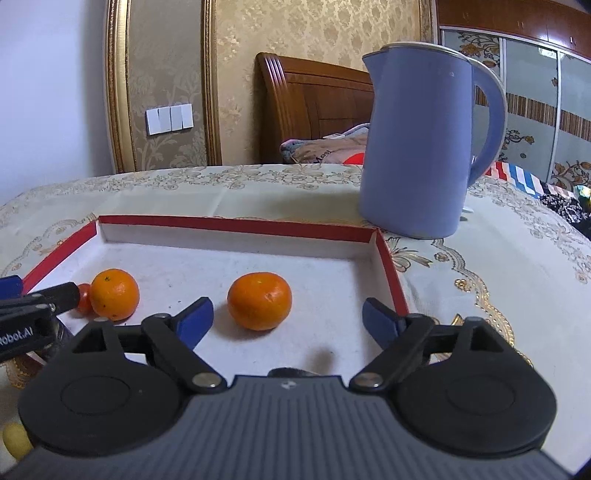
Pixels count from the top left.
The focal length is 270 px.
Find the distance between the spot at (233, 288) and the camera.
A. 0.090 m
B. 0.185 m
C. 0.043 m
B
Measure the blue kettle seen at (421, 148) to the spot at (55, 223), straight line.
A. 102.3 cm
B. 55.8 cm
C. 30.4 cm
B
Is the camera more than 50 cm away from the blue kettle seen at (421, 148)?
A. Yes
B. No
B
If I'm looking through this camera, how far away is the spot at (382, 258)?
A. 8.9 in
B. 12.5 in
A
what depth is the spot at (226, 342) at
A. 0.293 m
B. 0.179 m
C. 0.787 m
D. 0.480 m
B
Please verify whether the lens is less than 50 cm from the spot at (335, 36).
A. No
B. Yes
A
